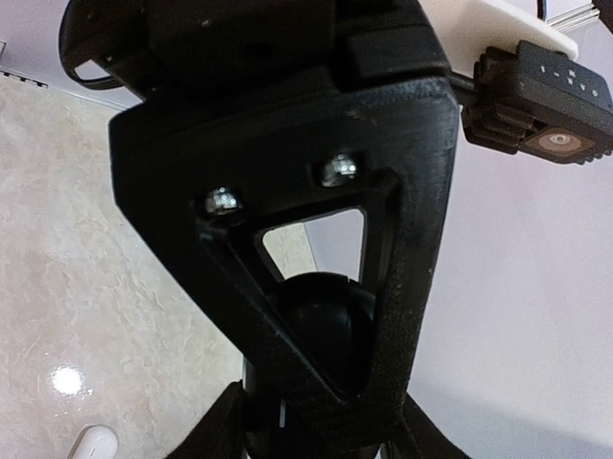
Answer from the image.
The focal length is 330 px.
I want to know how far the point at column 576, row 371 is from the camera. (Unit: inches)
18.2 in
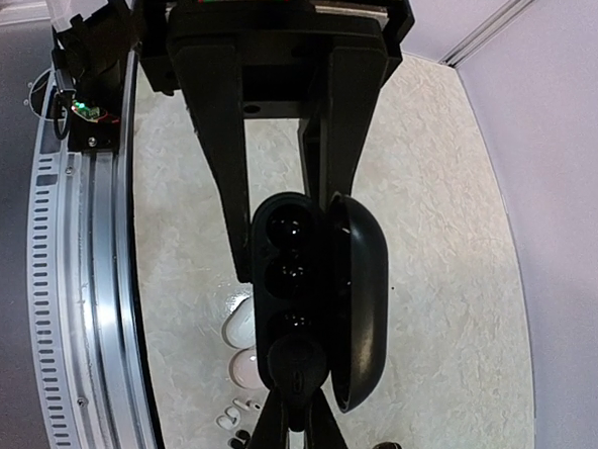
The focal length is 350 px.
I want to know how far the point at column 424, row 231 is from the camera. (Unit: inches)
21.4 in
